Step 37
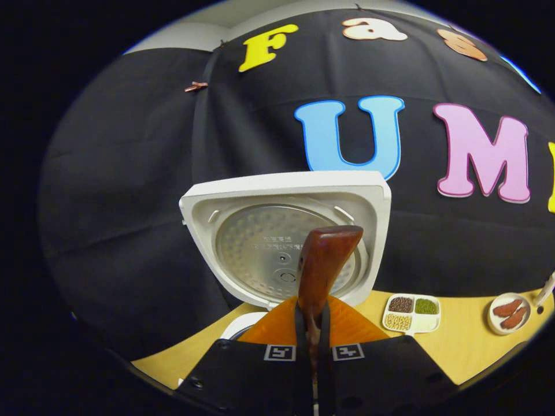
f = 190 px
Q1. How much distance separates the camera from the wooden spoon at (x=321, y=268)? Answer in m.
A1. The range from the camera to the wooden spoon at (x=321, y=268) is 0.092 m.

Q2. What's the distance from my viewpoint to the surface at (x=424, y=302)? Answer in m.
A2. The surface at (x=424, y=302) is at a depth of 0.321 m.

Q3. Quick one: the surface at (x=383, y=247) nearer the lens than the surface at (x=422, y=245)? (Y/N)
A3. Y

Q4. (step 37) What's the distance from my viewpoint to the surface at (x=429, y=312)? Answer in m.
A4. The distance between the lens and the surface at (x=429, y=312) is 0.277 m.

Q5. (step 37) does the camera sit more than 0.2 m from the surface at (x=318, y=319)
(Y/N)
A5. N

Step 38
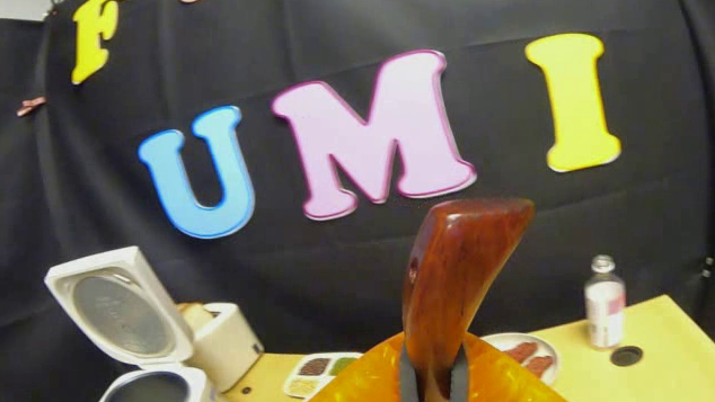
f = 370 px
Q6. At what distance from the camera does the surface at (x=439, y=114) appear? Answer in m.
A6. The surface at (x=439, y=114) lies at roughly 0.654 m from the camera.

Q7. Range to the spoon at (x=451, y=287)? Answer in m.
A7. From the lens, the spoon at (x=451, y=287) is about 0.095 m away.

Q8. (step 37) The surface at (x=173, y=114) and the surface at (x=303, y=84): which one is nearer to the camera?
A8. The nearer to the camera, of the surface at (x=173, y=114) and the surface at (x=303, y=84), is the surface at (x=303, y=84).

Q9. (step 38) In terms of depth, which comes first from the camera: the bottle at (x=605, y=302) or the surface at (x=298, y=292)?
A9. Between the bottle at (x=605, y=302) and the surface at (x=298, y=292), the one more in the foreground is the bottle at (x=605, y=302).

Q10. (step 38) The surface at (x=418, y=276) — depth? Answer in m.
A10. The distance from the camera to the surface at (x=418, y=276) comes out to 0.100 m.

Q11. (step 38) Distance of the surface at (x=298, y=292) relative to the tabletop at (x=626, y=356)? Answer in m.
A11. The surface at (x=298, y=292) lies at a distance from the tabletop at (x=626, y=356) of about 0.685 m.

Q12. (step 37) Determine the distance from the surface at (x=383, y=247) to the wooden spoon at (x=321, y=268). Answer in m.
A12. The Euclidean distance from the surface at (x=383, y=247) to the wooden spoon at (x=321, y=268) measures 0.100 m.

